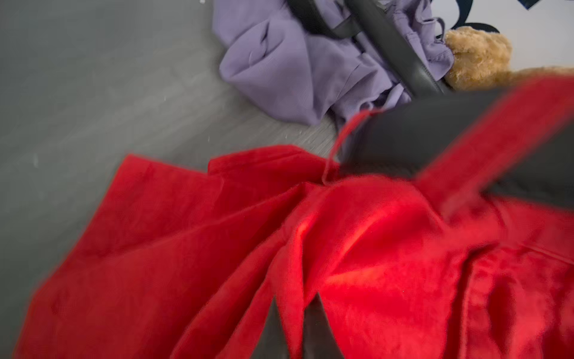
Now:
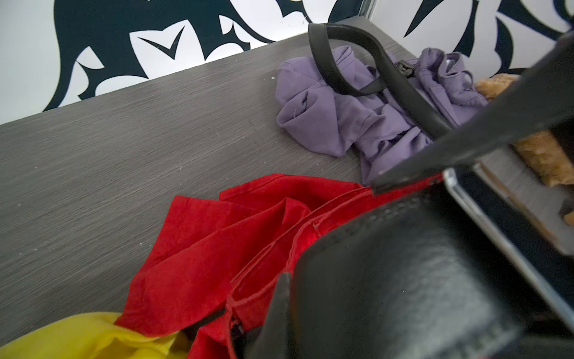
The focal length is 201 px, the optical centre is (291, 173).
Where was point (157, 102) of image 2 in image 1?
out of view
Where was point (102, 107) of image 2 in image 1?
out of view
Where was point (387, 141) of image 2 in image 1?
[371, 102]
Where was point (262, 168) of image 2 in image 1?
[206, 148]
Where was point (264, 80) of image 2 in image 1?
[187, 3]
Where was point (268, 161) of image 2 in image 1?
[214, 136]
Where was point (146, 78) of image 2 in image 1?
out of view
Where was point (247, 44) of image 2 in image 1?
out of view
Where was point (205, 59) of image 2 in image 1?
out of view
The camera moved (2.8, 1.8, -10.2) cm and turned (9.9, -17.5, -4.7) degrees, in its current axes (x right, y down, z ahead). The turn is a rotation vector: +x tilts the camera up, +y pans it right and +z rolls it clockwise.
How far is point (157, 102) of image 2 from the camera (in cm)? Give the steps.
In image 1: out of view, so can't triangulate
Depth by eye ≈ 38.7 cm
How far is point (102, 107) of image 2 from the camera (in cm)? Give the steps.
In image 1: out of view, so can't triangulate
Depth by eye ≈ 36.9 cm
